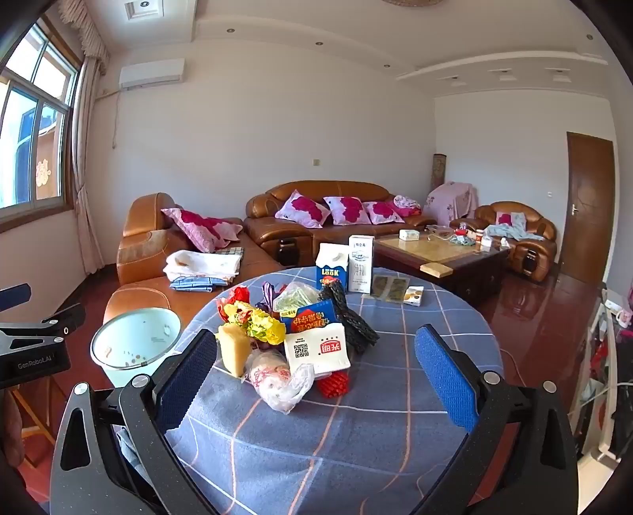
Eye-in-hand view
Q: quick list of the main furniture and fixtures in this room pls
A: sofas, armchair, coffee table, round table, wall AC, window, curtain, door
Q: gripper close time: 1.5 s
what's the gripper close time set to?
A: 1.5 s
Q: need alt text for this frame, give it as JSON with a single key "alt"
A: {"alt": "Wide-angle view of a living room with brown leather sofas and a cloth-covered round table piled with assorted items, with gripper jaws in the foreground"}
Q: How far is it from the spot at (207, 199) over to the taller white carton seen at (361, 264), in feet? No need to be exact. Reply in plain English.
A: Going straight from the spot at (207, 199) to the taller white carton seen at (361, 264) covers 8 ft.
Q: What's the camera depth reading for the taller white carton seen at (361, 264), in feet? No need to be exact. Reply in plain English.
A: The range from the camera to the taller white carton seen at (361, 264) is 2 ft.
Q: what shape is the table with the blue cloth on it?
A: The table with the blue cloth is round.
